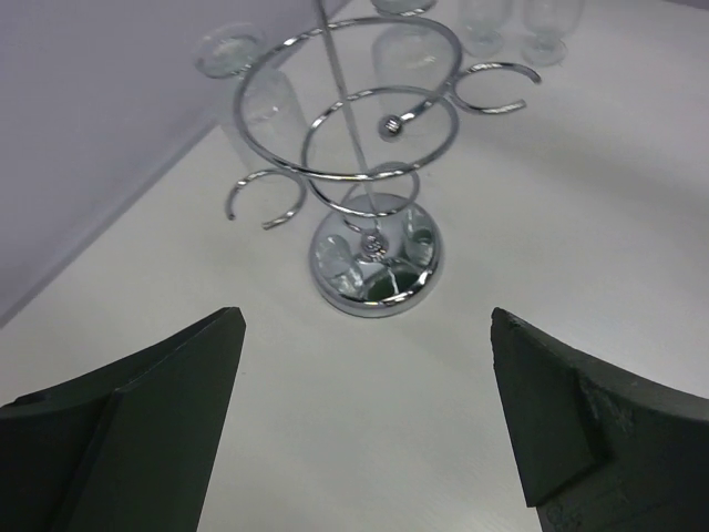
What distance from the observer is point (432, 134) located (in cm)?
54.7

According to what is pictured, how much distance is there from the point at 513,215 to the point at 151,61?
0.484 metres

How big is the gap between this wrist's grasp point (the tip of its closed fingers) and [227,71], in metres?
0.238

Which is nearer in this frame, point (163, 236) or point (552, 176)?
point (552, 176)

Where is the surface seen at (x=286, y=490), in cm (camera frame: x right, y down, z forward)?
(-6.7, 20.2, 38.8)

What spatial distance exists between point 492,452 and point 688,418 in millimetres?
349

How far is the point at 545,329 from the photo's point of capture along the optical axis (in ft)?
1.357

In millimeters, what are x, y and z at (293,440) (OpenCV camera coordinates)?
(-63, 164, 407)

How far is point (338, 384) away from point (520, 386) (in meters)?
0.323

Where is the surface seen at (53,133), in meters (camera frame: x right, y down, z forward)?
(-0.357, -0.155, 0.499)

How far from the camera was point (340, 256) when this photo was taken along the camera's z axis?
0.467m

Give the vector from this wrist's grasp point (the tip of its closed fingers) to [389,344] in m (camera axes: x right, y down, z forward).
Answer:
(0.028, 0.058, 0.284)

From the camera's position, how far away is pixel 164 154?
622mm

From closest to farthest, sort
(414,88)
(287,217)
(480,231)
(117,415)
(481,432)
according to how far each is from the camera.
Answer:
(117,415), (414,88), (481,432), (480,231), (287,217)

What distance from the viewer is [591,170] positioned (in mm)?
484

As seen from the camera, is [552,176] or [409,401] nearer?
[409,401]

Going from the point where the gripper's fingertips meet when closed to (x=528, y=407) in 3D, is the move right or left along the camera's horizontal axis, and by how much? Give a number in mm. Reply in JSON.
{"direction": "right", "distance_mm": 43}

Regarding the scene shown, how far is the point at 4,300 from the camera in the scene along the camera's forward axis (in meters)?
0.548

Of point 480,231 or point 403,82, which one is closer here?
point 403,82

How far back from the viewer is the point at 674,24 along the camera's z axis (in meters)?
0.561

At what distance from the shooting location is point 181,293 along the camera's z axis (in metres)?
0.505

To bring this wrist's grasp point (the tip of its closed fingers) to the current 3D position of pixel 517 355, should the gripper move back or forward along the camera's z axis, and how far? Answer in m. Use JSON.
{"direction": "back", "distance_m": 0.029}

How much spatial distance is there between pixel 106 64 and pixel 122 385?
555 millimetres

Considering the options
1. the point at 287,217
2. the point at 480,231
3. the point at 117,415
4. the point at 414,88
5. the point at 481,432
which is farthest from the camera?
the point at 287,217

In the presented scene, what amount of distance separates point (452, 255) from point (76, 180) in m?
0.477

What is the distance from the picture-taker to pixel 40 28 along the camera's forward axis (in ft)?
1.445

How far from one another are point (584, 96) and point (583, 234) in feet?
0.655
